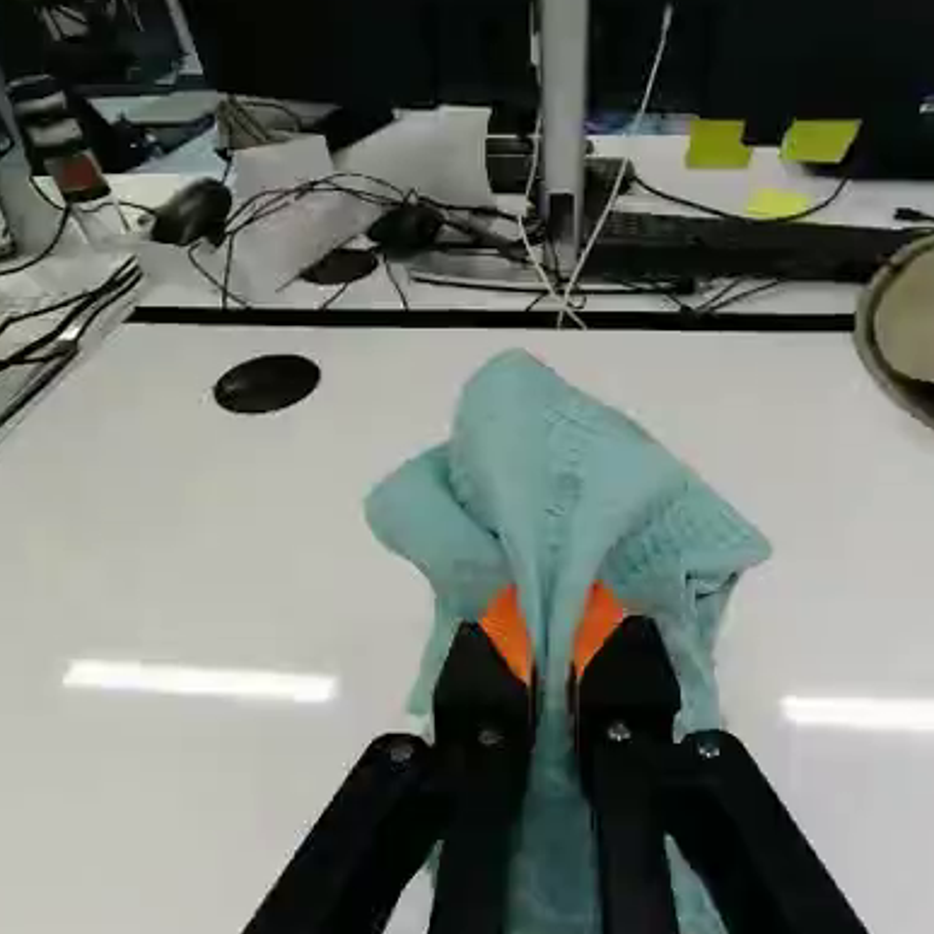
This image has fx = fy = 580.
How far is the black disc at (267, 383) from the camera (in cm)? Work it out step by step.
Real span ≈ 8.3 cm
Opposite edges: (216, 394), (320, 373)
Apparent span = sqrt((320 - 216)^2 + (394 - 373)^2) = 106 px
Distance = focal length * real span / apparent span = 580 * 8.3 / 106 = 45.4 cm
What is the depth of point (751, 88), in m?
0.538
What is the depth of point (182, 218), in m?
0.576
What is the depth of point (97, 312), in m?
0.609
